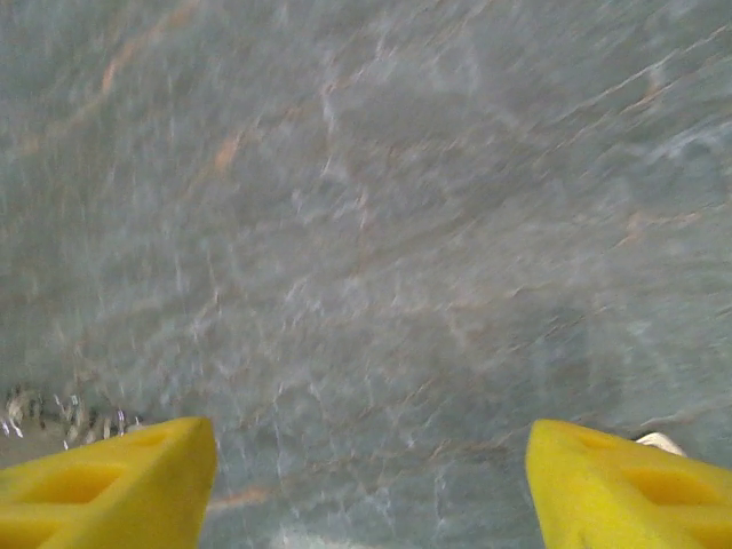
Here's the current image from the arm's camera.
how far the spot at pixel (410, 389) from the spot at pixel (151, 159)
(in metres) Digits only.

0.193

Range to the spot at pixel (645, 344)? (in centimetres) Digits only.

15.6

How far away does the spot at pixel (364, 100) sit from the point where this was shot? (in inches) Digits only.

8.2

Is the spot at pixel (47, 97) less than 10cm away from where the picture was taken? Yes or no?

no

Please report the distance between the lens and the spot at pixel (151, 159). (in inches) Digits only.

10.0

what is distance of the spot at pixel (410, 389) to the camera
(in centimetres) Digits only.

18.4

